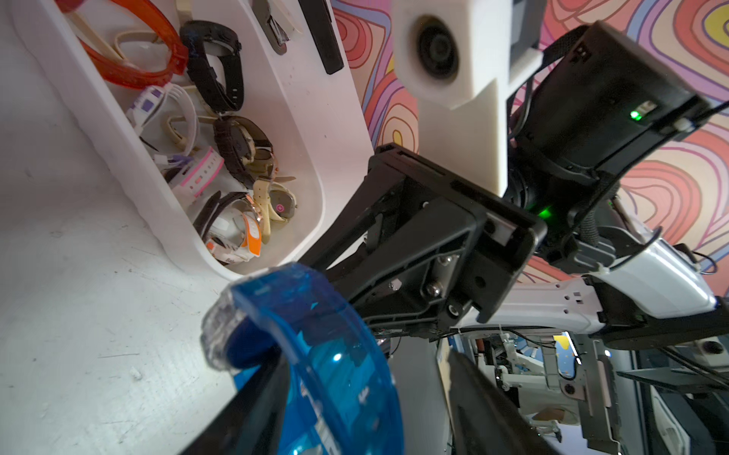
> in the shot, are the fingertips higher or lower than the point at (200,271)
Lower.
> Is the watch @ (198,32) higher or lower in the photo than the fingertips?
Higher.
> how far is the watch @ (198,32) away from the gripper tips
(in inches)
Around 10.8 in.
